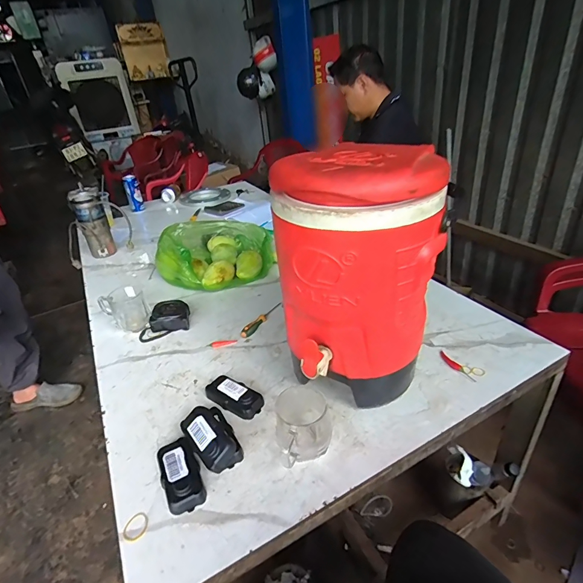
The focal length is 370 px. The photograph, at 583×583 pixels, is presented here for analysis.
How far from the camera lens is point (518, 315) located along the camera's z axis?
1.422 metres

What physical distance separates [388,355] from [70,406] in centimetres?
142.4

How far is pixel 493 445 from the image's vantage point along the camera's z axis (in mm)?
1143

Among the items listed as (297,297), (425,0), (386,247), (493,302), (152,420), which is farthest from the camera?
(425,0)

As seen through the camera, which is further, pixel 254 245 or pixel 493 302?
pixel 493 302

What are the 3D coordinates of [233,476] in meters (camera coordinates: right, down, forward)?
(-0.084, 0.265, 0.534)

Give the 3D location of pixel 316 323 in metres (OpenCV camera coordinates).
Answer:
(0.037, 0.047, 0.542)

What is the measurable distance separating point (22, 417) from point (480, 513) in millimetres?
1562

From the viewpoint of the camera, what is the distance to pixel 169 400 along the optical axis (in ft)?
2.189

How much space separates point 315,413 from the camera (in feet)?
1.890

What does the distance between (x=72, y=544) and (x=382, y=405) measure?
100.0 cm

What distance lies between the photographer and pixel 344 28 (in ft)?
7.049

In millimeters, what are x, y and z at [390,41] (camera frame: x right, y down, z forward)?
(534, -1345, 2000)

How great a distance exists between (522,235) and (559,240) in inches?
4.68

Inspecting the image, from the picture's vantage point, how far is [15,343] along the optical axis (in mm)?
1303

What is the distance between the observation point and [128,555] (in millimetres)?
457

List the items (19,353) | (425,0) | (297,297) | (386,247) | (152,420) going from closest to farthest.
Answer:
(386,247) < (297,297) < (152,420) < (19,353) < (425,0)

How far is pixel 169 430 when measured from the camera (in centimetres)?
61.0

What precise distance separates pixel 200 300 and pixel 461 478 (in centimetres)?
76.3

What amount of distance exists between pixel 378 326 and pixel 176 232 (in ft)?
2.374

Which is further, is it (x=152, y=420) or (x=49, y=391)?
(x=49, y=391)

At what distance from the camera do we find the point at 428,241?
0.469m

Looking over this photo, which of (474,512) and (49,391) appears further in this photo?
(49,391)
